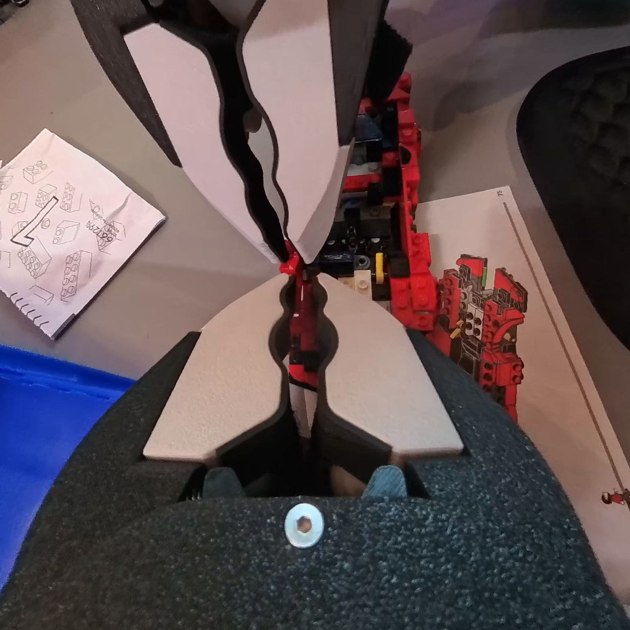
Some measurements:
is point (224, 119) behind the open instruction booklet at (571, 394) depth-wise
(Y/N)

N

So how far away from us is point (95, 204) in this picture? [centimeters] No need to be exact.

About 20 centimeters

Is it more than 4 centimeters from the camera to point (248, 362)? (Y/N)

Y

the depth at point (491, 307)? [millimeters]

About 162 millimeters

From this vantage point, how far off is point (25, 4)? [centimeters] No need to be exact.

About 28 centimeters

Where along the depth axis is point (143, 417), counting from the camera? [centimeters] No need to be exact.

About 7 centimeters

